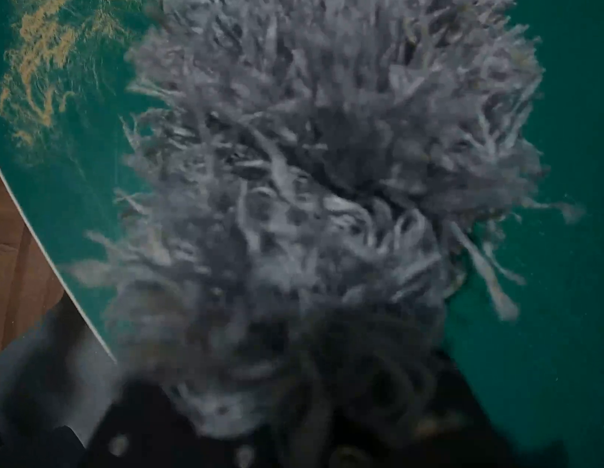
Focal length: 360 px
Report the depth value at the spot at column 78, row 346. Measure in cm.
The spot at column 78, row 346 sits about 76 cm away.
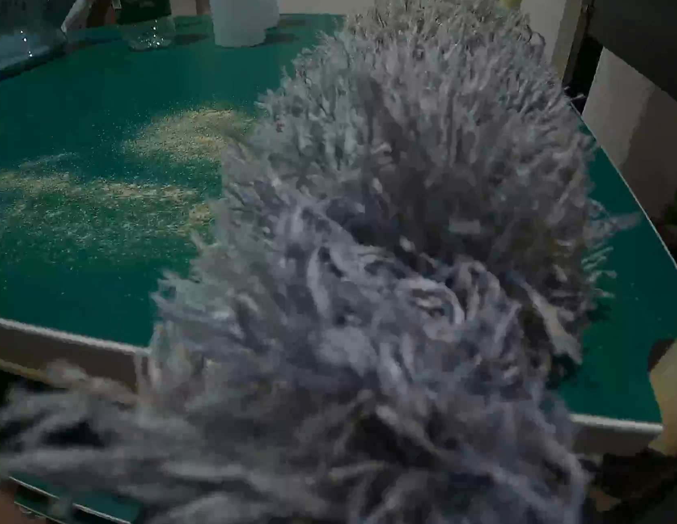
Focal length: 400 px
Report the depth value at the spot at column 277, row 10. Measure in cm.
The spot at column 277, row 10 sits about 48 cm away.
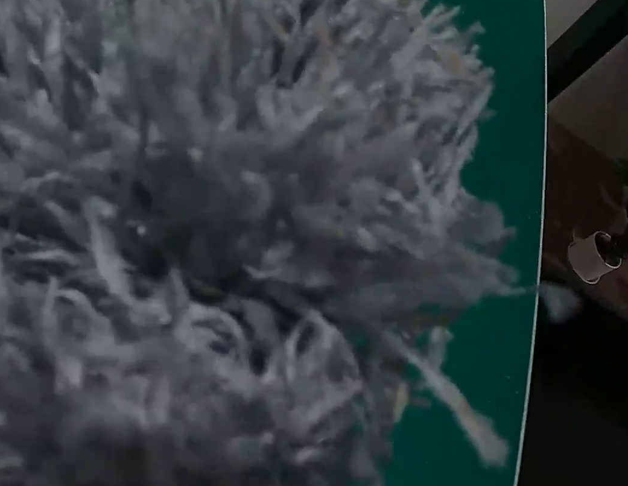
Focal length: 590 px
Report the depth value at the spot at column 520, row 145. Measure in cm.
The spot at column 520, row 145 sits about 29 cm away.
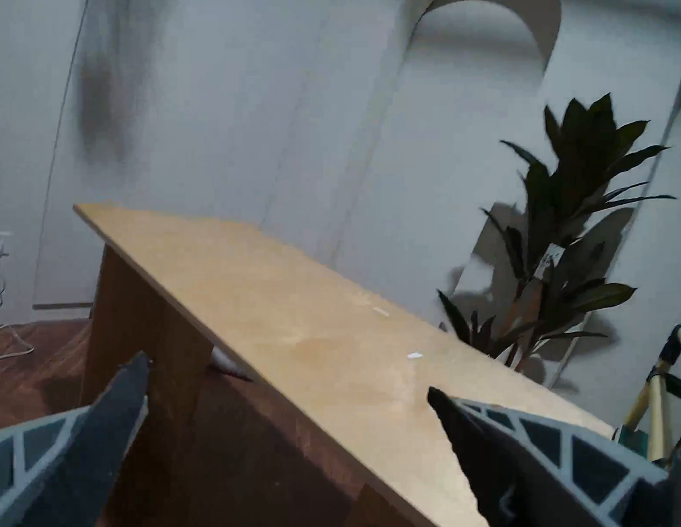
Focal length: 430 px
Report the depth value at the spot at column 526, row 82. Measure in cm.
The spot at column 526, row 82 sits about 186 cm away.
